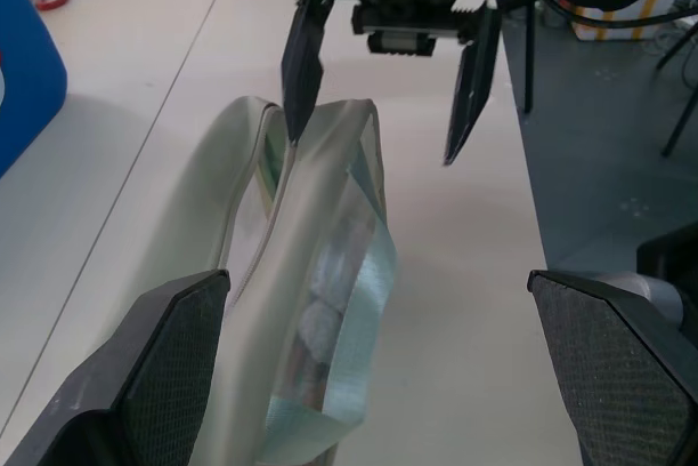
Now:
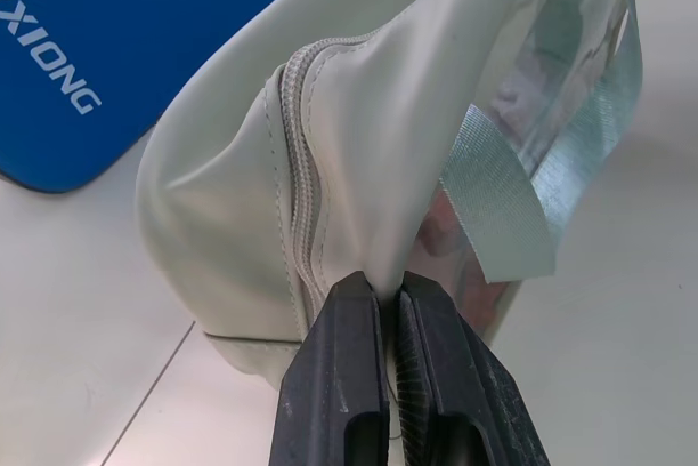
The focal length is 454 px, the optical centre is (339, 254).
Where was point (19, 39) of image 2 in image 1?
out of view
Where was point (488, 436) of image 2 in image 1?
on the gripper
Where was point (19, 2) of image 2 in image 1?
out of view
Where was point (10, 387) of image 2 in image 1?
out of view
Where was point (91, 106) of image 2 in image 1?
out of view
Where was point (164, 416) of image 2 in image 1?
out of view
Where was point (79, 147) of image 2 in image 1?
out of view
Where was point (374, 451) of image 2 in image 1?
on the gripper
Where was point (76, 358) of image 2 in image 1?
out of view
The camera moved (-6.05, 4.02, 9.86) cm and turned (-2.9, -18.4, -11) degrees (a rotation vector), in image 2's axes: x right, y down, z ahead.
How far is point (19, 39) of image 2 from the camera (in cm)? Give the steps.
Same point in image 1: out of view, so can't triangulate
Estimated depth ≈ 26.6 cm
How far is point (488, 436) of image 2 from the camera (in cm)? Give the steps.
Same point in image 1: it moves with the camera, so can't triangulate
Estimated depth ≈ 5.8 cm
